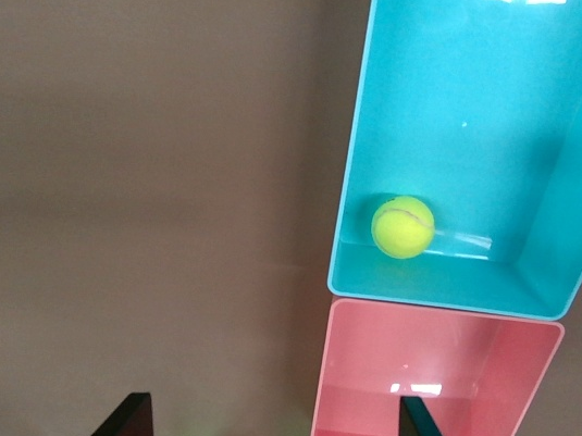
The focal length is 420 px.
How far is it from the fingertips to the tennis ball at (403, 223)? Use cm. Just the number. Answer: 29.6
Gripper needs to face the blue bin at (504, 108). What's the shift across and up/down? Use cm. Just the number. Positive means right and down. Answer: [+21.3, -17.4]
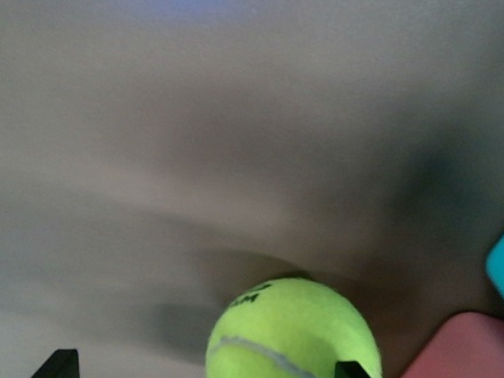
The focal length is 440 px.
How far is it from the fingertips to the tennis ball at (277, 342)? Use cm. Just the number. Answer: 2.8
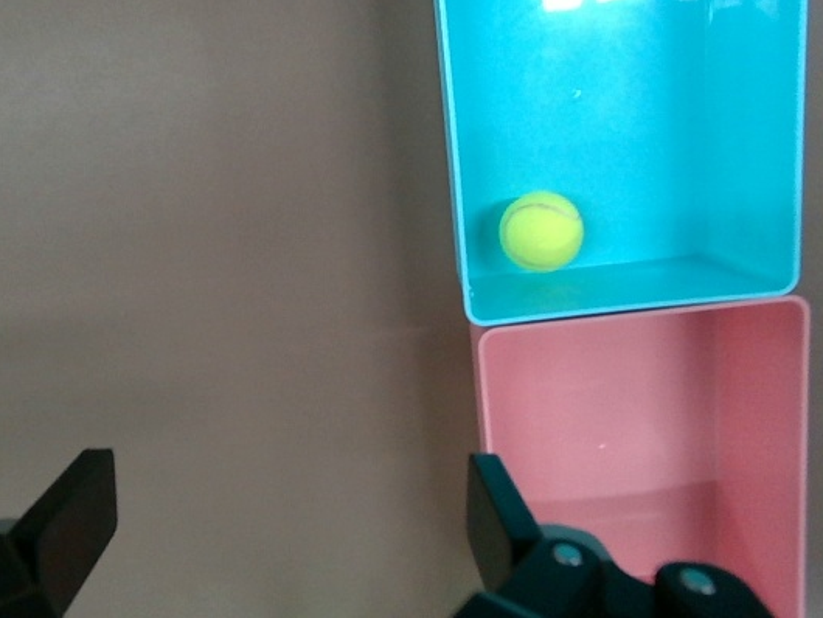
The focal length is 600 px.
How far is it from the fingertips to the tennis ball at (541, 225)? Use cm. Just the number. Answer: 36.1
